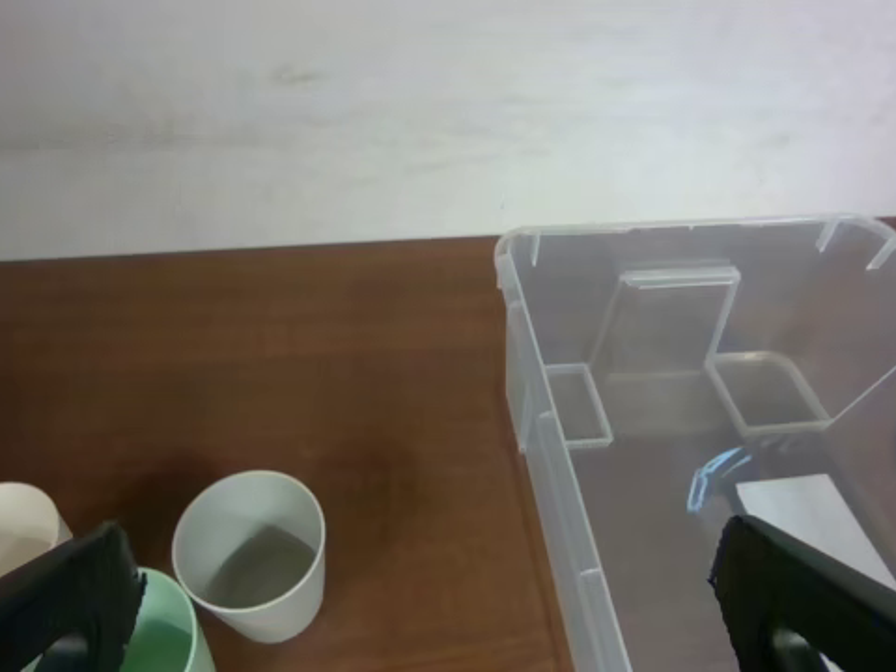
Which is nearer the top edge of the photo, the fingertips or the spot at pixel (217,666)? the fingertips
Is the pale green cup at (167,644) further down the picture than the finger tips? yes
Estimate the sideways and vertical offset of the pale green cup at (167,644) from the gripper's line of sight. 150 mm left / 233 mm down
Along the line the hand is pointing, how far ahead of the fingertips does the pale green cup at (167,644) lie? about 157 mm
